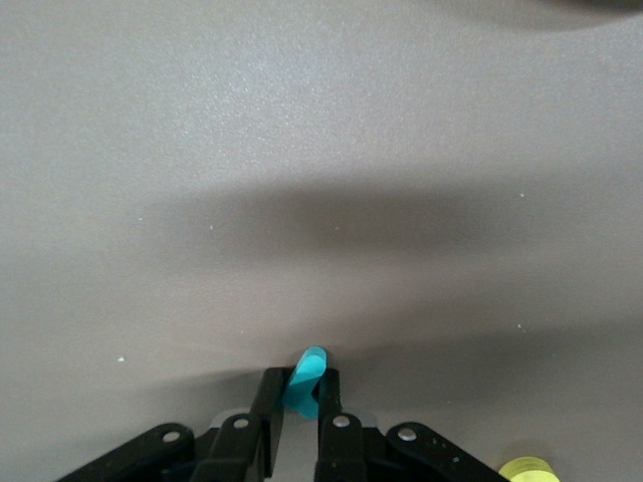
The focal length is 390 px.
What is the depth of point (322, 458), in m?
0.09
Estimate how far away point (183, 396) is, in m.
0.16
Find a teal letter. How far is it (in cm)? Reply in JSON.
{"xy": [305, 382], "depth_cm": 15.0}
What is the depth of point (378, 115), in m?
0.14
